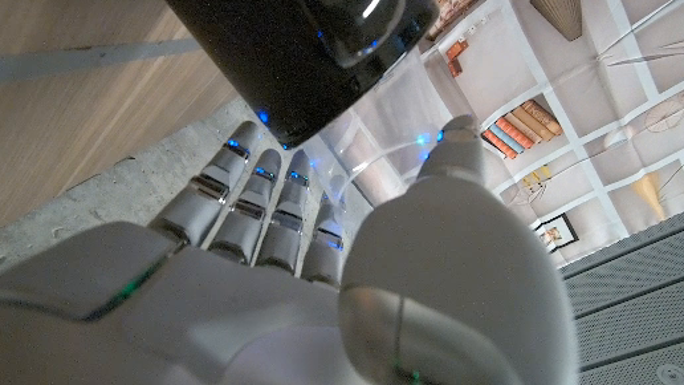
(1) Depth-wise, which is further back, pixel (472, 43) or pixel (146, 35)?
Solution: Pixel (472, 43).
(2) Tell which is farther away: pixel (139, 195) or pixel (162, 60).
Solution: Pixel (139, 195).
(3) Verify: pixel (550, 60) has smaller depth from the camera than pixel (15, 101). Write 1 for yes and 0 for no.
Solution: 0
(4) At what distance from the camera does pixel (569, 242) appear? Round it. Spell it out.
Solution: Eighty-one centimetres.
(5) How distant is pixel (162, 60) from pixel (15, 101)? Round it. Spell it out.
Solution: Twelve centimetres.
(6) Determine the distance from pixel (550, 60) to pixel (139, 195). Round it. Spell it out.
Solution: Eighty centimetres.
